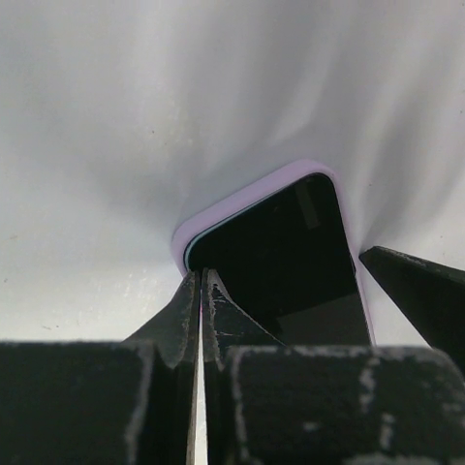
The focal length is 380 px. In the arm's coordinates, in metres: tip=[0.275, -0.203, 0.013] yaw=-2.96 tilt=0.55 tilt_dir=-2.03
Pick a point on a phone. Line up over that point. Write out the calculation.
Phone: pixel (274, 241)
Going straight down, the gripper lands at: (190, 260)
Gap right in the picture ≈ 0.035 m
Gap up in the picture ≈ 0.007 m
Picture right, in the arm's axes = (cos(yaw), sin(yaw)) = (cos(-2.96), sin(-2.96)) = (-0.984, -0.181)
Picture up, in the arm's axes = (-sin(yaw), cos(yaw)) = (0.181, -0.984)
Move = gap right × picture right + gap up × picture up = 0.035 × (-0.984, -0.181) + 0.007 × (0.181, -0.984) = (-0.033, -0.013) m
Target = tip + move = (0.275, -0.203) + (-0.033, -0.013) = (0.242, -0.216) m
Distance to move = √((-0.033)² + (-0.013)²) = 0.035 m
Lined up already (within 0.02 m)? 0.035 ≥ 0.02, so no
